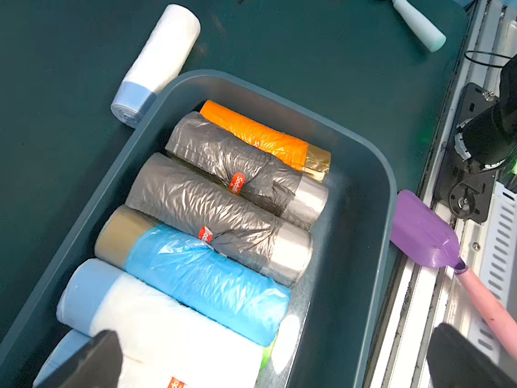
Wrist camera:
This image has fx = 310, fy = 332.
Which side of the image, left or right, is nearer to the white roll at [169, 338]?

left

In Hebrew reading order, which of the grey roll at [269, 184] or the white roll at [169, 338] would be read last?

the white roll

